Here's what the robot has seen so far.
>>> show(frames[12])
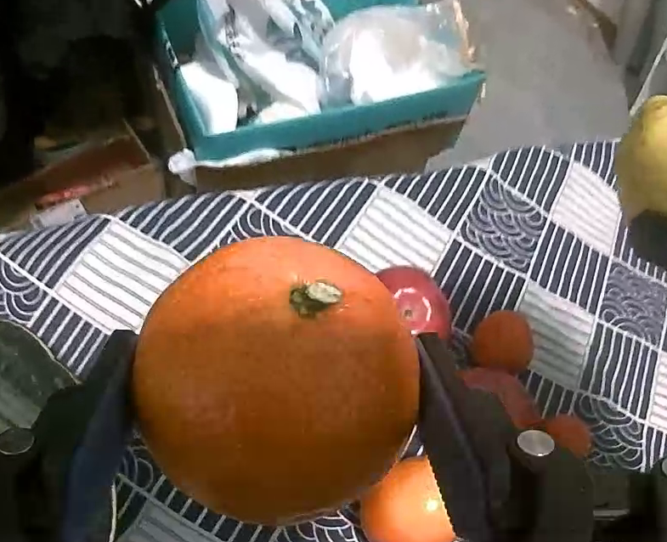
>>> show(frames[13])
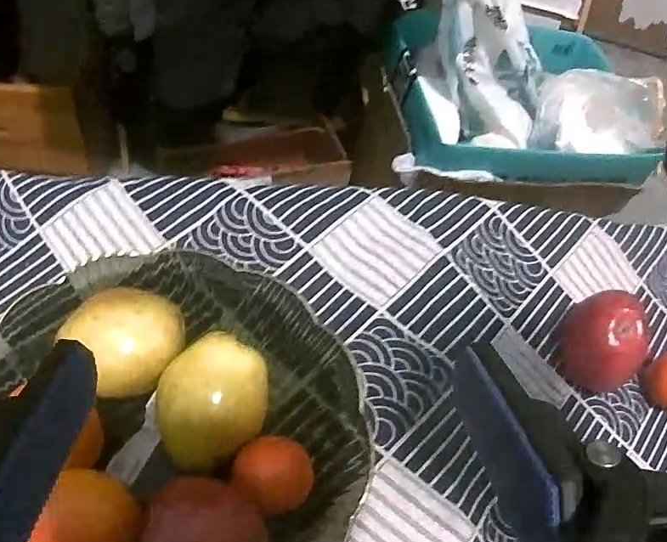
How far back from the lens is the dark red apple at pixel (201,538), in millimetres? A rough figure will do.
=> 211 millimetres
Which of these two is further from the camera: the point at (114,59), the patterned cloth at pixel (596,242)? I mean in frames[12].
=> the point at (114,59)
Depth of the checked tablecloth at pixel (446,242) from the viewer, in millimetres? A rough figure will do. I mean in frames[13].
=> 400 millimetres
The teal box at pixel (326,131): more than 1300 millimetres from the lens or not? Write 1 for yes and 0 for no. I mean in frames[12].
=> 0
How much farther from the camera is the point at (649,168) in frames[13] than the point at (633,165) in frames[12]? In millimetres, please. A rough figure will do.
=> 422 millimetres
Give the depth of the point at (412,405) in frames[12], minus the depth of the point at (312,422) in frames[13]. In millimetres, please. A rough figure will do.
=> -216 millimetres
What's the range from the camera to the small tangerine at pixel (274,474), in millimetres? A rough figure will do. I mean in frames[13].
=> 261 millimetres
